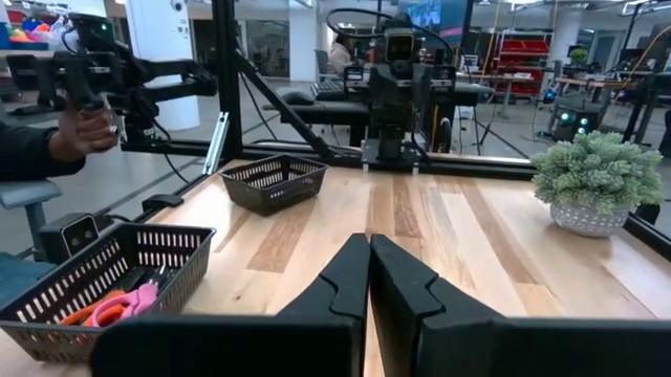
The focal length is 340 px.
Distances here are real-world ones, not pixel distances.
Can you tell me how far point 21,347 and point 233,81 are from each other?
1.950 ft

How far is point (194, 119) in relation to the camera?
4.27 meters

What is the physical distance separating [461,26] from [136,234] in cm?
94.6

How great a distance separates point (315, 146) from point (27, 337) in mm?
585

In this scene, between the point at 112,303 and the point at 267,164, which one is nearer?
the point at 112,303

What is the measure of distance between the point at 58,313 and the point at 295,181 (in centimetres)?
33.1

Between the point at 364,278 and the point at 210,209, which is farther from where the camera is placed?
the point at 210,209

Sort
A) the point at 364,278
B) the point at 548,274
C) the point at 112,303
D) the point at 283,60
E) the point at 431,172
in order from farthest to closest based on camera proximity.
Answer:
the point at 283,60
the point at 431,172
the point at 548,274
the point at 112,303
the point at 364,278

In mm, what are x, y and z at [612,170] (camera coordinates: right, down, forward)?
(358, -27, 436)

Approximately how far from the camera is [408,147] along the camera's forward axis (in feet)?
2.58

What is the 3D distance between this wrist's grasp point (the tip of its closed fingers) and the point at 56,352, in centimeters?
28.8

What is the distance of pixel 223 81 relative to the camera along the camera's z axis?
2.388ft

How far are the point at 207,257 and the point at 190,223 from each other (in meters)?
0.15

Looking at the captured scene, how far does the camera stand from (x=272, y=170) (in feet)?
2.08

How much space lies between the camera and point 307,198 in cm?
59.3

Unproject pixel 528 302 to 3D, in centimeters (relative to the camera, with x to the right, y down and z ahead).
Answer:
(20.6, 11.9, 36.1)

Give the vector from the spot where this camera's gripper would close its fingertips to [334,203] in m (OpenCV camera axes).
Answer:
(-0.012, 0.003, 0.473)

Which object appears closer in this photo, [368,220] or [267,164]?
[368,220]

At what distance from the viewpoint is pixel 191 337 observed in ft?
0.11

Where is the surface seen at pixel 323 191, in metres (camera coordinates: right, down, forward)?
(-0.023, 0.000, 0.636)

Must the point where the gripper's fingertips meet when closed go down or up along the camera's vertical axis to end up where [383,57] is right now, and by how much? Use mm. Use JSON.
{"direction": "up", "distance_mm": 246}

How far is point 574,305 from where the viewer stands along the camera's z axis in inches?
14.13

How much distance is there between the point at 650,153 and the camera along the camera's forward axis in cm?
44.2

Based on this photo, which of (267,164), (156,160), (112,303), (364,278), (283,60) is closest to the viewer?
(364,278)

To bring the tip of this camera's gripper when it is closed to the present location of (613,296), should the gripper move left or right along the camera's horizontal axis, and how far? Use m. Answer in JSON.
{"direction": "right", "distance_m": 0.298}

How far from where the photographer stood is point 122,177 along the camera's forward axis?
304.7 centimetres

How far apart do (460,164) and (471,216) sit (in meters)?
0.24
